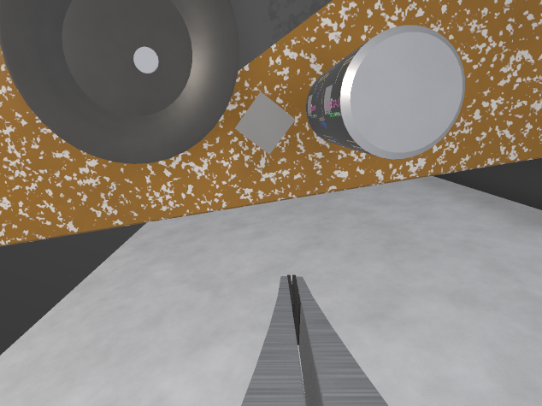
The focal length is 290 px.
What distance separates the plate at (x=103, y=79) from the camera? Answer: 9.7 in
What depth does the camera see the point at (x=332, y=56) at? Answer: 10.0 in
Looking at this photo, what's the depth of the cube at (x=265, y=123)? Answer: 9.2 in
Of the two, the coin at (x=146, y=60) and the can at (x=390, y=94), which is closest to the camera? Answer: the can
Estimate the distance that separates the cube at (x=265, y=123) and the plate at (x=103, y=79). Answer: 5.7 in
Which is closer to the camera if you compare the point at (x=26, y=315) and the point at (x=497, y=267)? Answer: the point at (x=497, y=267)
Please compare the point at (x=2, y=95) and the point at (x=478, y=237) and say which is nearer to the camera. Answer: the point at (x=2, y=95)
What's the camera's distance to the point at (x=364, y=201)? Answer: 28.8 in
